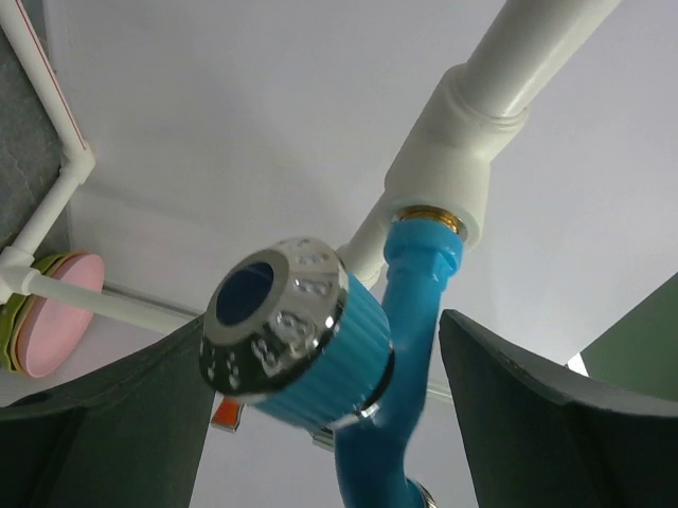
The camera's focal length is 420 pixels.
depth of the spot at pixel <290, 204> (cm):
64.1
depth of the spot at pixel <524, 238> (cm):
63.1
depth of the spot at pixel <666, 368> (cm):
164.5
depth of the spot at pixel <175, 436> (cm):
9.9
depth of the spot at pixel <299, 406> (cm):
8.3
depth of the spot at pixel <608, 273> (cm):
66.4
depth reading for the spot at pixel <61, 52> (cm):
50.2
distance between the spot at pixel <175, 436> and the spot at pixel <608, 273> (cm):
74.1
